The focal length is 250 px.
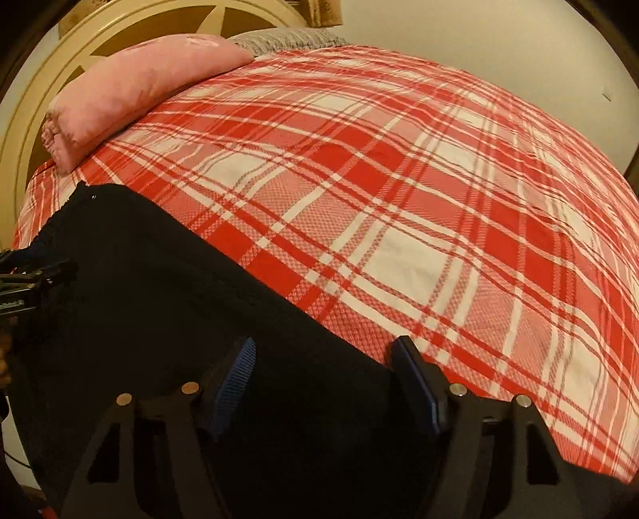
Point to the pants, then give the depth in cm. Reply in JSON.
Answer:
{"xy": [160, 300], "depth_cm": 12.4}

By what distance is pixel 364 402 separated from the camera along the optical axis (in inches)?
3.91

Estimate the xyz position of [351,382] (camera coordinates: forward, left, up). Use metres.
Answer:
(0.104, -0.013, -0.049)

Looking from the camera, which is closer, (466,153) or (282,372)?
(282,372)

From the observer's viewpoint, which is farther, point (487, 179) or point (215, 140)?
point (215, 140)

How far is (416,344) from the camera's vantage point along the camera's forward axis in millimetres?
116

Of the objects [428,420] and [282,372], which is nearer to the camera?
[428,420]

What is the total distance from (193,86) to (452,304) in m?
0.683

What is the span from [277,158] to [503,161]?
260 millimetres

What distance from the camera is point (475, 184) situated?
0.603ft

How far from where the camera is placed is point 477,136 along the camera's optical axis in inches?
9.48

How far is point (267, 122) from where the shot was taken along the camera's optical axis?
24.1 centimetres

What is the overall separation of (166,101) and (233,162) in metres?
0.468

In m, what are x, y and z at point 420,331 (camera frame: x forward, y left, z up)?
(0.120, -0.052, -0.030)

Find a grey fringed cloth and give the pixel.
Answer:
(288, 40)

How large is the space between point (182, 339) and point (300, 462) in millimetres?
86

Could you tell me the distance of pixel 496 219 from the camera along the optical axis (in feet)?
0.527

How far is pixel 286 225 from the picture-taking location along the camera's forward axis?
0.157 m

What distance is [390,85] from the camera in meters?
0.328
